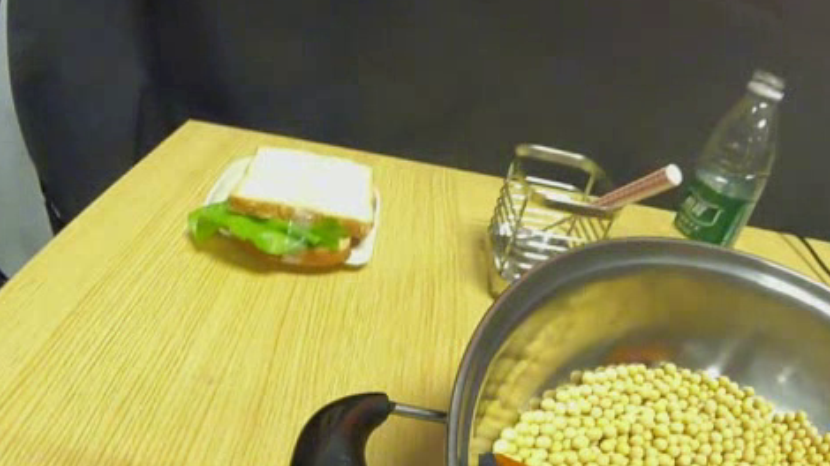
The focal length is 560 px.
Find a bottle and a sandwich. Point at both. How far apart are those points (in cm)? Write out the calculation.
Bottle: pixel (744, 142), depth ≈ 40.0 cm
Sandwich: pixel (295, 207), depth ≈ 39.3 cm
Gap across the image ≈ 36.7 cm
Depth gap = 40.0 − 39.3 = 0.7 cm
Straight-line distance = √(gap across the image² + depth gap²) = √(36.7² + 0.7²) = 36.7 cm
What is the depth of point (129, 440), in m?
0.238
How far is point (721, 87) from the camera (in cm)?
61.8
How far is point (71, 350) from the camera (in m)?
0.281
